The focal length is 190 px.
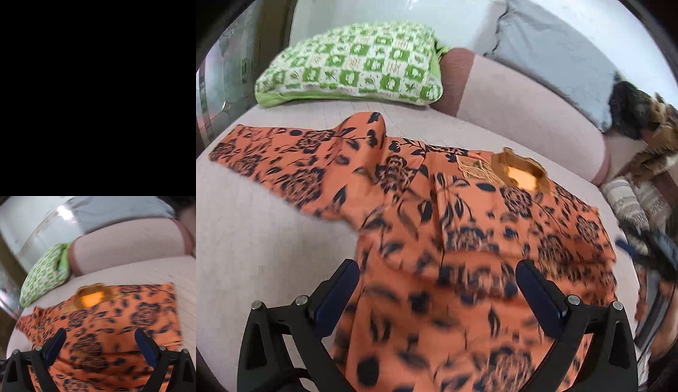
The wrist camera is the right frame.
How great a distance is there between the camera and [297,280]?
4.87 inches

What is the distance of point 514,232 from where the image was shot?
215 mm

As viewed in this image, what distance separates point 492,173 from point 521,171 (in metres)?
0.080

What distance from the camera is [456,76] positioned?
0.447m

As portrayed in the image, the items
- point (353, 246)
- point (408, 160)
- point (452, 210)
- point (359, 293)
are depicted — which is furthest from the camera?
point (408, 160)

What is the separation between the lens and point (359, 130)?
0.689ft

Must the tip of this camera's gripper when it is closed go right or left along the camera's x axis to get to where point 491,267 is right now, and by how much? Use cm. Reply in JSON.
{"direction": "right", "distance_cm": 5.5}

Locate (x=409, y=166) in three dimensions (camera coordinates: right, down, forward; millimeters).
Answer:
(-37, -52, 243)

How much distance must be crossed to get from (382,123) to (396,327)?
0.241 metres

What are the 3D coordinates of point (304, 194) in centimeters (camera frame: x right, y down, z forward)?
(-14.8, -1.3, 17.0)

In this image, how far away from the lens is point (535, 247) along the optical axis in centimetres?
20.9

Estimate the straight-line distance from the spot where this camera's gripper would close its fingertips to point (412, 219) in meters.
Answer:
0.065

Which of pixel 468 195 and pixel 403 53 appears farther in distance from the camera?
pixel 403 53

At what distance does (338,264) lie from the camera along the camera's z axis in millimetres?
149

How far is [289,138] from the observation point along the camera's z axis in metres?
0.227

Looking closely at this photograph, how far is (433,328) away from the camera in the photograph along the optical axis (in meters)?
0.129

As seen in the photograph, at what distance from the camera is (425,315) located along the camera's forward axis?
0.134m

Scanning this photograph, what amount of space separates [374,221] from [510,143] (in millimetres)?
454

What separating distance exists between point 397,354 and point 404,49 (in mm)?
531

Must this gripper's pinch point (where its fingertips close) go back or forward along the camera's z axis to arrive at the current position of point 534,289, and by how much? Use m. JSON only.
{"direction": "back", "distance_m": 0.050}

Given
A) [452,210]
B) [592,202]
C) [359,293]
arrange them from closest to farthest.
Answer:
[359,293] < [452,210] < [592,202]

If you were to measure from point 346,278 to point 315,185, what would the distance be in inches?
5.48

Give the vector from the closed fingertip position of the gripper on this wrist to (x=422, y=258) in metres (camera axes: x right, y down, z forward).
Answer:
(-0.012, 0.011, 0.028)

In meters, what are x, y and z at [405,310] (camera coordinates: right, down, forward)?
(-0.025, 0.084, 0.132)

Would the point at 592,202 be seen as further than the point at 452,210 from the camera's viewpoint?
Yes

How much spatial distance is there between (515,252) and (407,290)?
12.7 centimetres

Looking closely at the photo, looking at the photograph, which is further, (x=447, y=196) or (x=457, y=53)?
(x=457, y=53)
